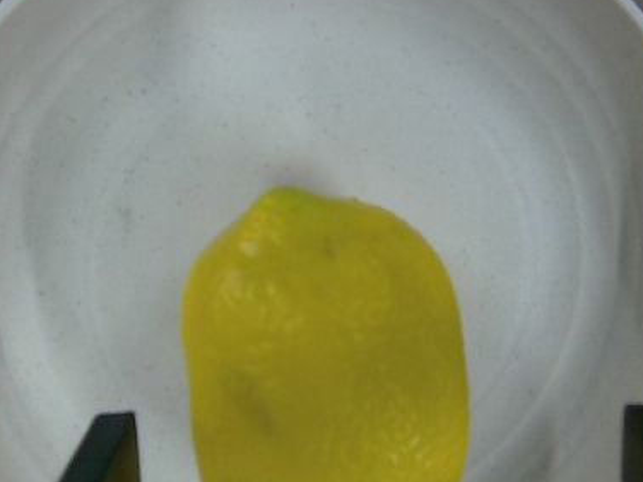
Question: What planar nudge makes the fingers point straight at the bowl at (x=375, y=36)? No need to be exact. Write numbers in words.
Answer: Zero centimetres right, eight centimetres up

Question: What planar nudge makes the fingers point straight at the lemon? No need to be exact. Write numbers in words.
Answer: One centimetre left, two centimetres up

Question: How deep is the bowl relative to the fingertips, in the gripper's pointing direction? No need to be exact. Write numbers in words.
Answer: Five centimetres

